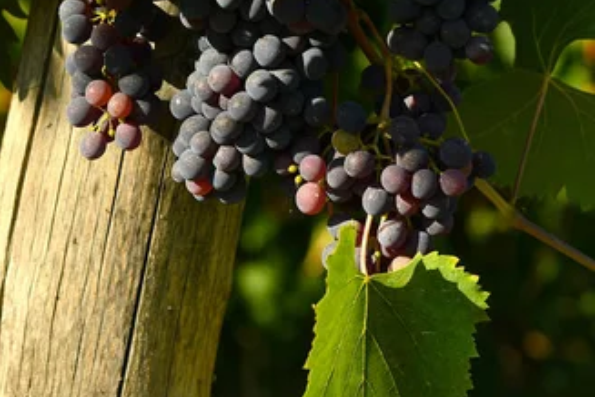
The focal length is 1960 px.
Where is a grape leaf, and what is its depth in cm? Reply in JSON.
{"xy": [386, 356], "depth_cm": 101.4}
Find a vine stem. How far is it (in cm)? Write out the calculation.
Pixel: (530, 141)
Endpoints: (512, 204), (546, 77)
Size in pixels = √((546 - 512)² + (204 - 77)²) = 131 px
Physical size ≈ 7.6 cm
Depth = focal length · physical size / size in pixels = 1960 · 7.6 / 131 = 113.7 cm
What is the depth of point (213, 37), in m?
1.026
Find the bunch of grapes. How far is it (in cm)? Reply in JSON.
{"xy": [257, 62], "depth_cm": 100.6}
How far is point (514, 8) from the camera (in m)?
1.179
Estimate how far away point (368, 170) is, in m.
1.001
